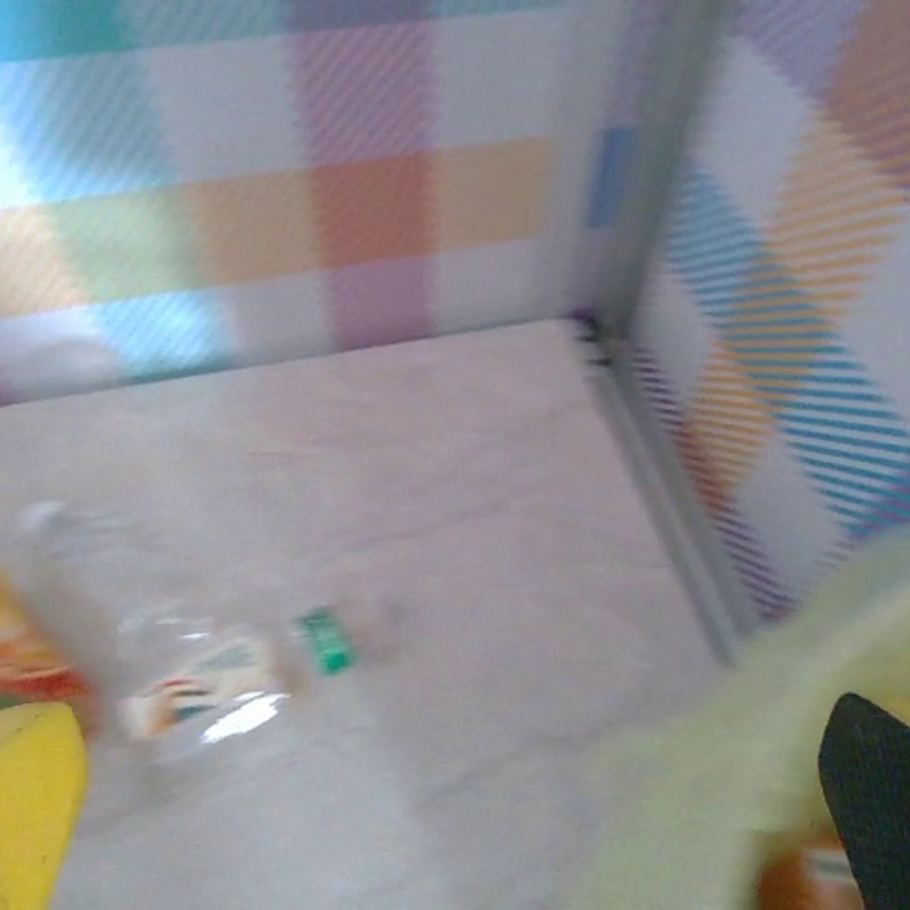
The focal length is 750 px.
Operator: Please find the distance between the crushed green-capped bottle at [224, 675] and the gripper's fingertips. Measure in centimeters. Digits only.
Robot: 34.8
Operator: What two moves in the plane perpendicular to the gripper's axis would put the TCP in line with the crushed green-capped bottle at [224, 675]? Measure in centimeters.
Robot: left 12.2 / down 21.5
